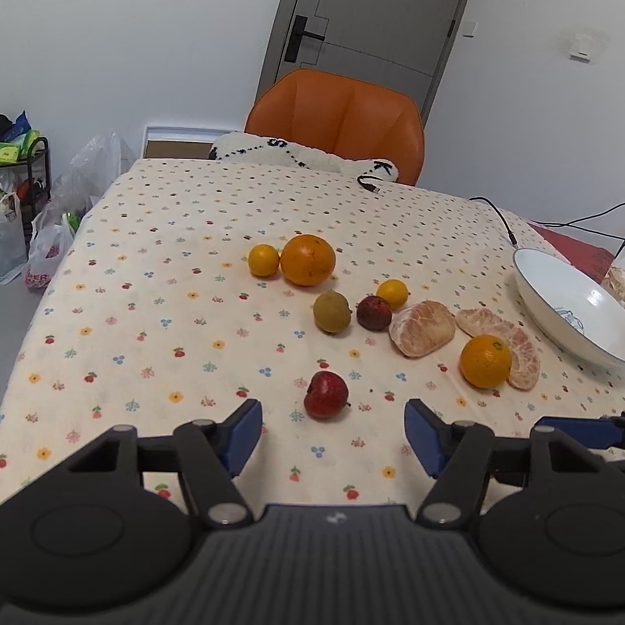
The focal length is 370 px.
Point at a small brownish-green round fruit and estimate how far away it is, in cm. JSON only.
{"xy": [332, 309], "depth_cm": 24.5}
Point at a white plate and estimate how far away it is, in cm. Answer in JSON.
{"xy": [573, 309], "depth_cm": 39.8}
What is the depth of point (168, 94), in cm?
128.7
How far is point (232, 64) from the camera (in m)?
1.29
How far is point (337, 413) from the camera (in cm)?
19.5
